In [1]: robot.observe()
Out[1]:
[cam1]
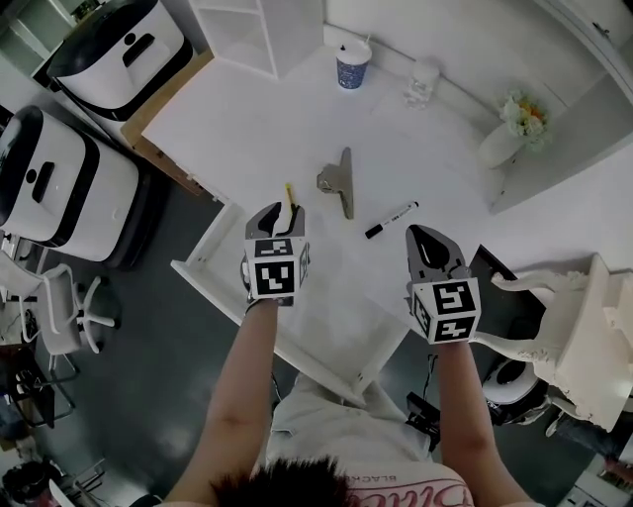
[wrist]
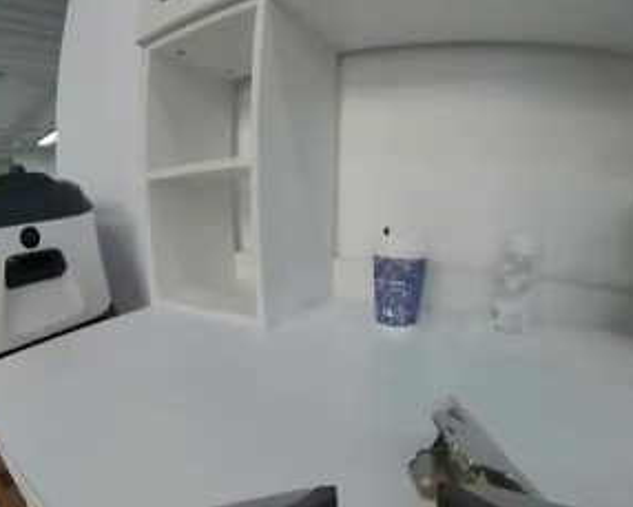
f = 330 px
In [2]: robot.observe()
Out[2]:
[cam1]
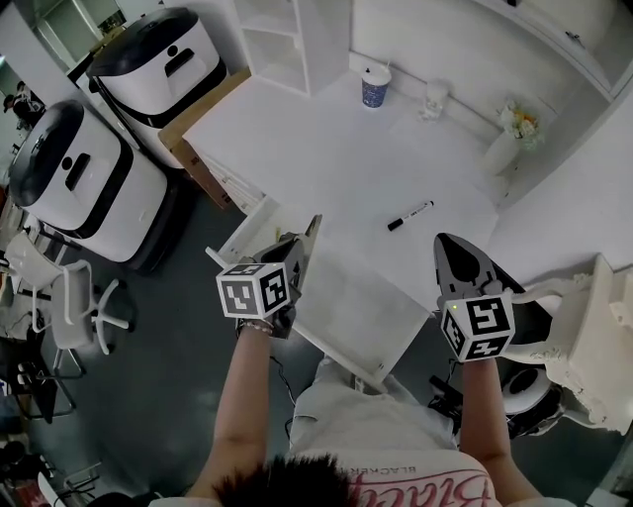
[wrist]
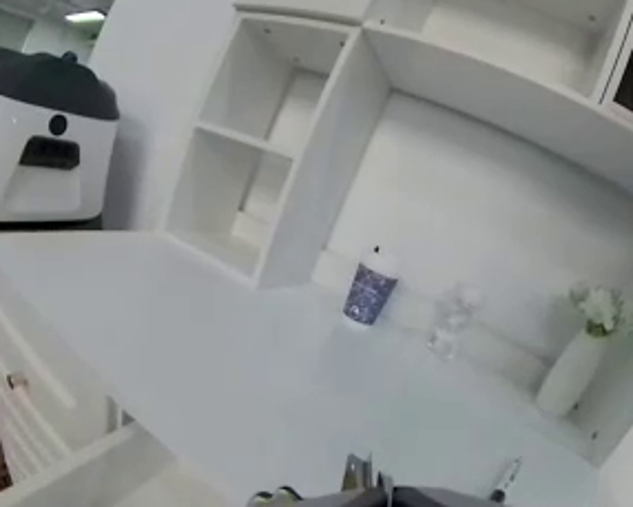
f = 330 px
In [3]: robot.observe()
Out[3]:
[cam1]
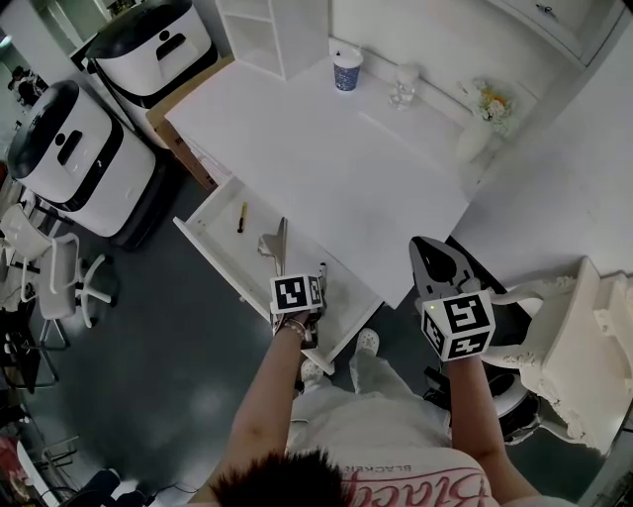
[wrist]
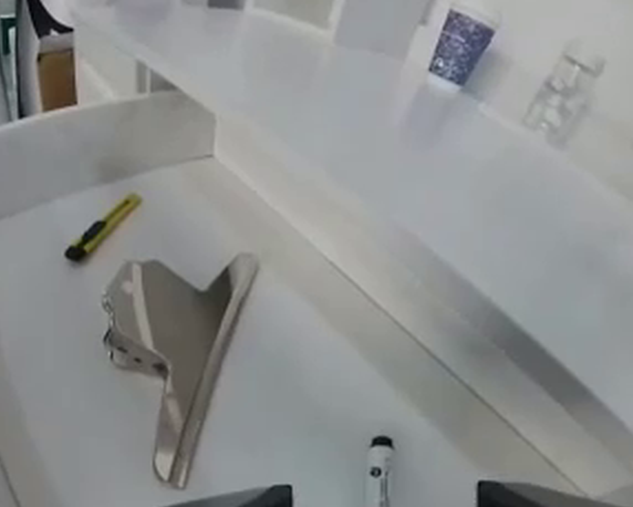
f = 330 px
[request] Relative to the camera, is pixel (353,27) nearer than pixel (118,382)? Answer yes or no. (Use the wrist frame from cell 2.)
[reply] No
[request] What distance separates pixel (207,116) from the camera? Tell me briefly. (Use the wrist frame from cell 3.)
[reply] Roughly 38.0cm.
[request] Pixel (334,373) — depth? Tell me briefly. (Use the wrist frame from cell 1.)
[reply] Approximately 36.2cm.
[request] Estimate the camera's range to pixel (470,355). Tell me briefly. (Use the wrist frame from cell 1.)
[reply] 37.9cm.
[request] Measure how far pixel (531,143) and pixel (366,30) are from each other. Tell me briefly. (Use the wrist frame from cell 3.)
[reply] Just about 39.0cm.
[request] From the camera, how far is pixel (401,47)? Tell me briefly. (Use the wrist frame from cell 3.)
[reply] Around 67.6cm.
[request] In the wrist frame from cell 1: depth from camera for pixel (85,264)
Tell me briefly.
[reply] It's roughly 91.5cm from the lens.
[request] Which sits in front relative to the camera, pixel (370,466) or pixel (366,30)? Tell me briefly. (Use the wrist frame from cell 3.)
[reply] Pixel (370,466).
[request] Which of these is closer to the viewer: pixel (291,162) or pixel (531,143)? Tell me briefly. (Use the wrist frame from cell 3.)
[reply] That's pixel (291,162).
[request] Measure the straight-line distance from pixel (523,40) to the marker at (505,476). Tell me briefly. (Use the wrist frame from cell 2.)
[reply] 87.9cm or so.
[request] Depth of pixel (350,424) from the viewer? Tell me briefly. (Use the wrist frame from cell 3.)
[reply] 19.5cm or so.
